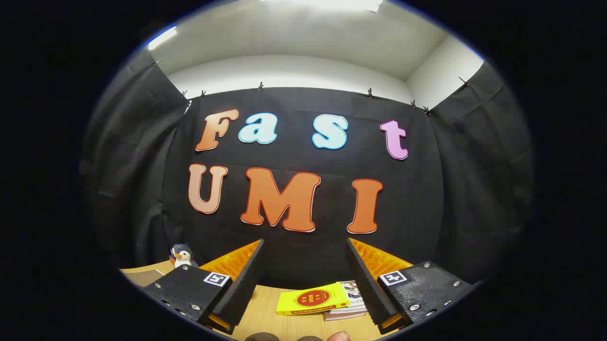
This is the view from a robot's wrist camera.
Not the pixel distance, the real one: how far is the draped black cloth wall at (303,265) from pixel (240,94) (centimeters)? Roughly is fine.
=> The direct distance between the draped black cloth wall at (303,265) and pixel (240,94) works out to 141 centimeters.
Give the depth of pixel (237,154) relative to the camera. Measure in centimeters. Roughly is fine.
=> From the viewpoint of this photo, pixel (237,154) is 84 centimeters away.
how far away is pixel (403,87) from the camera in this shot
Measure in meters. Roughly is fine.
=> The camera is separated from pixel (403,87) by 1.44 meters.
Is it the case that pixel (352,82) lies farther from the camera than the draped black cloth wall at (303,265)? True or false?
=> true
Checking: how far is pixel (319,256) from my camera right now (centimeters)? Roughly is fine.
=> The estimated depth of pixel (319,256) from the camera is 63 centimeters.
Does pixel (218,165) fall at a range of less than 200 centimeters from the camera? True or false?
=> true
